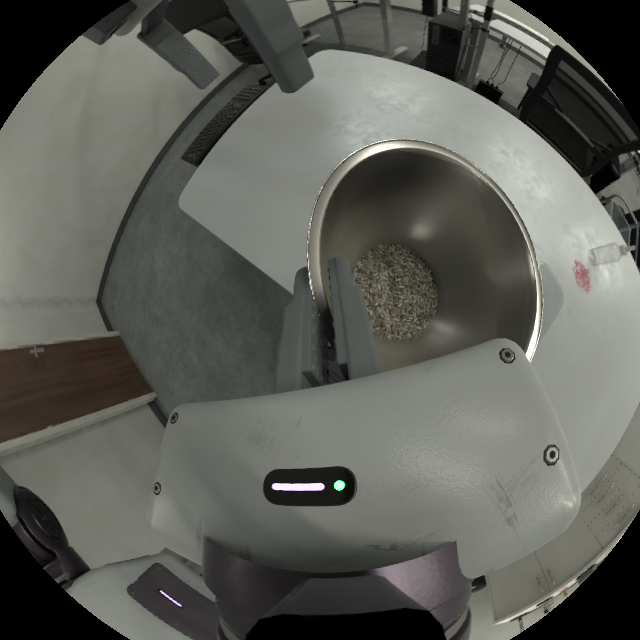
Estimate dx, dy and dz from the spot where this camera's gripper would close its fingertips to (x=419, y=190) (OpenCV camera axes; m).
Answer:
(0.088, -0.082, 0.026)

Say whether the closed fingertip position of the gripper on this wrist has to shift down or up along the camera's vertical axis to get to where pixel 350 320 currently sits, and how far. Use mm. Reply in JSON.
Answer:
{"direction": "down", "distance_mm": 37}

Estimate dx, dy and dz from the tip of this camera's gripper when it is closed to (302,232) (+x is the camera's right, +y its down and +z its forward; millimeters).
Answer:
(-34, -119, 235)

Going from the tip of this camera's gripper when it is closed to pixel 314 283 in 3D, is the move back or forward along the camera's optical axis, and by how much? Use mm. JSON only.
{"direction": "back", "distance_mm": 35}

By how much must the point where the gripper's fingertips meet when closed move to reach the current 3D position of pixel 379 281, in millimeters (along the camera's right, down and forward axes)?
(58, -3, 81)

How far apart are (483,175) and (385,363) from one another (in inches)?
7.41

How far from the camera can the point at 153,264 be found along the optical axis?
148.9 cm

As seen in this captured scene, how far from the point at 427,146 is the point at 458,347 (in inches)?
7.16

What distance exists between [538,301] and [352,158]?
0.186 m

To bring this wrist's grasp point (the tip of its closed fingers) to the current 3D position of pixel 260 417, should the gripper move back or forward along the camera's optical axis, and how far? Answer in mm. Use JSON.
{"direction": "back", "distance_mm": 92}

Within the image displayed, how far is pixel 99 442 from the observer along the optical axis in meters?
0.878

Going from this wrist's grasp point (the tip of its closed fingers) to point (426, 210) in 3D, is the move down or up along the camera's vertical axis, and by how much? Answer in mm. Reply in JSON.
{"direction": "up", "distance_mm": 73}

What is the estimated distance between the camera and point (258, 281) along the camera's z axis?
1231 millimetres

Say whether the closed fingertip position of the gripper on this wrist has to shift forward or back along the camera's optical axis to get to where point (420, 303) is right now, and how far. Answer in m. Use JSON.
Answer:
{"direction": "forward", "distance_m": 0.081}

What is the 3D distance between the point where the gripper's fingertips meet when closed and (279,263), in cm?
26.8

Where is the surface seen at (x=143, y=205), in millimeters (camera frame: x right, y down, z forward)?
(-1772, -1149, 1548)

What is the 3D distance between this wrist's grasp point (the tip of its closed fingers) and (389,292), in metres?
0.106

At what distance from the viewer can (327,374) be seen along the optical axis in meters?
0.091

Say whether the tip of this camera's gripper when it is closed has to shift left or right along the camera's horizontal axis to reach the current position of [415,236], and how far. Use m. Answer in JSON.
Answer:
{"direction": "right", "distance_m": 0.100}

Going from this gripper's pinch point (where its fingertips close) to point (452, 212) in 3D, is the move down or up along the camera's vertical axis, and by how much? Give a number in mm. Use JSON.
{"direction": "up", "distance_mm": 69}
